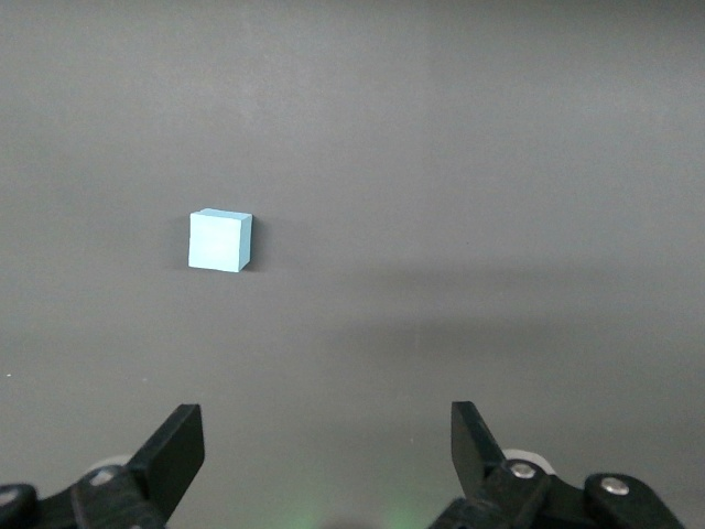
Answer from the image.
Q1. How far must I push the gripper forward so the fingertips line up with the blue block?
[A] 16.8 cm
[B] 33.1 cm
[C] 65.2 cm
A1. B

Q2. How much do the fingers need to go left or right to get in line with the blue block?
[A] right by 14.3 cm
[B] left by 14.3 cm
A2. B

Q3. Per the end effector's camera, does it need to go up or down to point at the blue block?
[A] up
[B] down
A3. A

